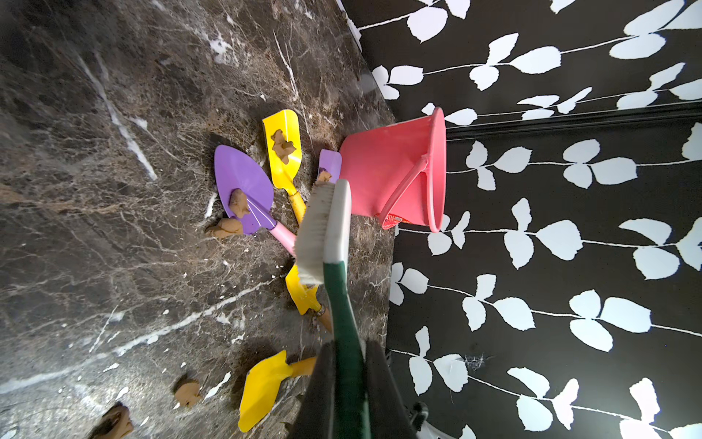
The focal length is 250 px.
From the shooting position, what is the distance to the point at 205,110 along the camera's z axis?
240 mm

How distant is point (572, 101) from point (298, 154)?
79.6 centimetres

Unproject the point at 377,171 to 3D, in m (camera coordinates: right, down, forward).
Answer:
(0.055, -0.066, 0.418)

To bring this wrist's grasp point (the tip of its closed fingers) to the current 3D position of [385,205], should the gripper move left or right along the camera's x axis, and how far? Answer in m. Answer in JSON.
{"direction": "right", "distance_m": 0.066}

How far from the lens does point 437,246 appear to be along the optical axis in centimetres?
86.0

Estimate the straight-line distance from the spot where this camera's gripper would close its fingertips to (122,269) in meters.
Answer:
0.193

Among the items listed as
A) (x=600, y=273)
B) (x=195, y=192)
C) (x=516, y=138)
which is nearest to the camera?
(x=195, y=192)

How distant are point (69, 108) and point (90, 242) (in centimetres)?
8.4

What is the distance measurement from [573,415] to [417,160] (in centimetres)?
78.2

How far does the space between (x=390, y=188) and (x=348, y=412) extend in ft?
1.154

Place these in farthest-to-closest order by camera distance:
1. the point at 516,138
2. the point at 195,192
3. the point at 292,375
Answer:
the point at 516,138
the point at 292,375
the point at 195,192

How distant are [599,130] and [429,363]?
0.834 metres

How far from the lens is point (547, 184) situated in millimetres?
748

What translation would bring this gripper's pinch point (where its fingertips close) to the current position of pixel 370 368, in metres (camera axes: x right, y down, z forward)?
(0.008, -0.005, -0.018)

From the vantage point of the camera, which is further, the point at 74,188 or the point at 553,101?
the point at 553,101

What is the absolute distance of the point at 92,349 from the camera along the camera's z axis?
17.3 centimetres

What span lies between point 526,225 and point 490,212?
101mm

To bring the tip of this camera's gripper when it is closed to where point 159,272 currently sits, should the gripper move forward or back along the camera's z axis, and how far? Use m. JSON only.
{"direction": "forward", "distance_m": 0.114}

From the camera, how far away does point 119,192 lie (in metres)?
0.184

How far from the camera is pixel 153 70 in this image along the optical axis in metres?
0.200

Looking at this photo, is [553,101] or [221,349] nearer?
[221,349]

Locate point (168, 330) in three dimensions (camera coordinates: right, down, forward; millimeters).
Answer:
(-156, 97, 217)

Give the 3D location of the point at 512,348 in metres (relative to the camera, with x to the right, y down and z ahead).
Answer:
(0.485, 0.369, 0.714)

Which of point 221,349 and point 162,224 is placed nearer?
point 162,224

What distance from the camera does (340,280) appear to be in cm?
11.1

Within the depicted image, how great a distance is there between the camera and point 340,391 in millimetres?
77

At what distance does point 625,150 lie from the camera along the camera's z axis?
68.3cm
